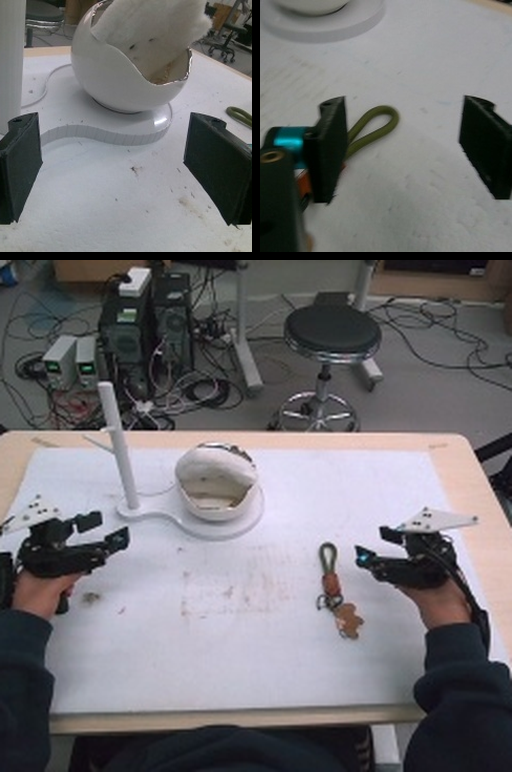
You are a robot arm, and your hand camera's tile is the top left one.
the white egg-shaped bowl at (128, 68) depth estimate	21.0 cm
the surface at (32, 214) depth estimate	15.3 cm
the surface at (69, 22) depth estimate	266.5 cm
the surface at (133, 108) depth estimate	25.0 cm
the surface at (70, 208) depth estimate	16.8 cm
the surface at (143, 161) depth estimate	23.9 cm
